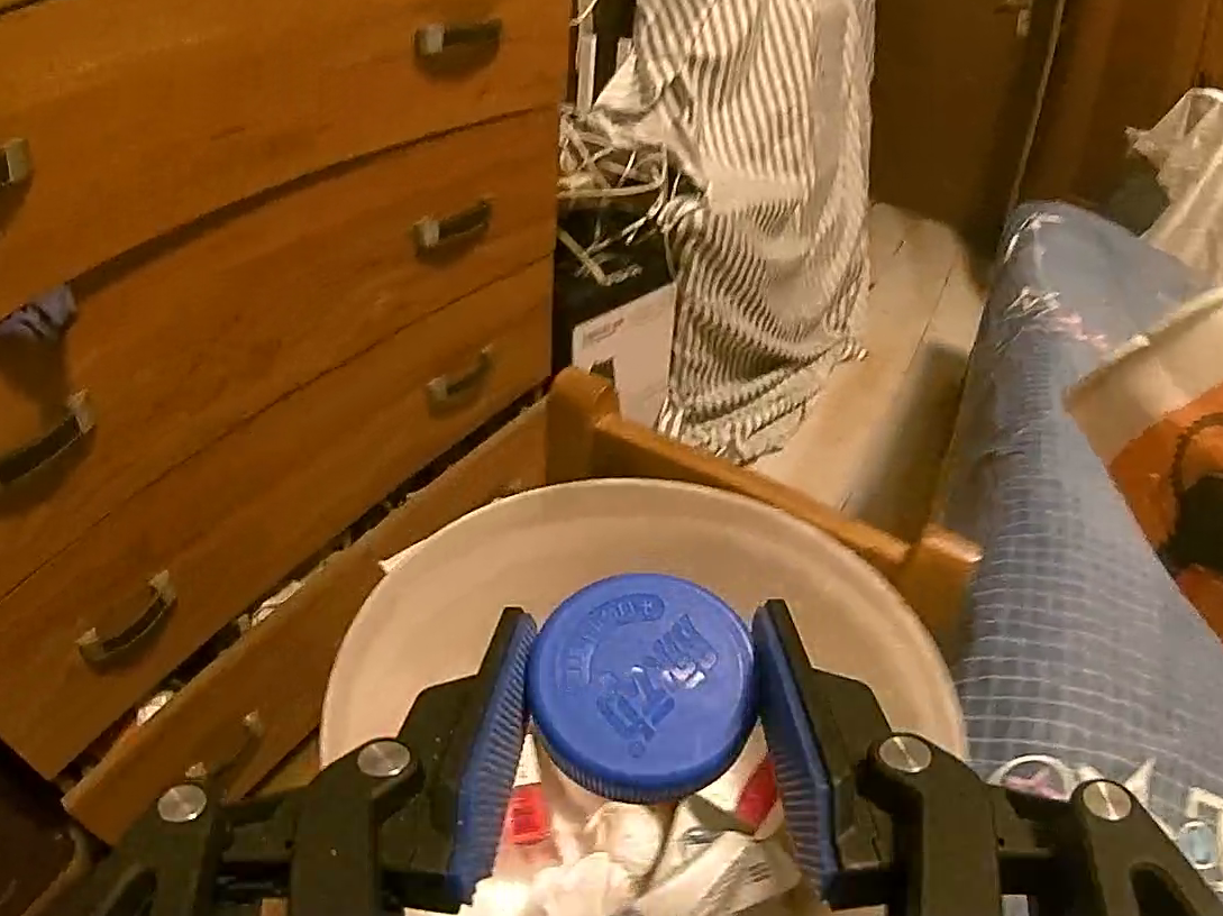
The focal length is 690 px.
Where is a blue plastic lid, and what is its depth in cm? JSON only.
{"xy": [641, 687], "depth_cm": 9.8}
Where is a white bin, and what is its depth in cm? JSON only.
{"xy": [821, 552], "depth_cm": 29.8}
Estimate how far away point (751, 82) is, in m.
1.048
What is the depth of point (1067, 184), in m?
1.617
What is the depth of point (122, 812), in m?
0.434
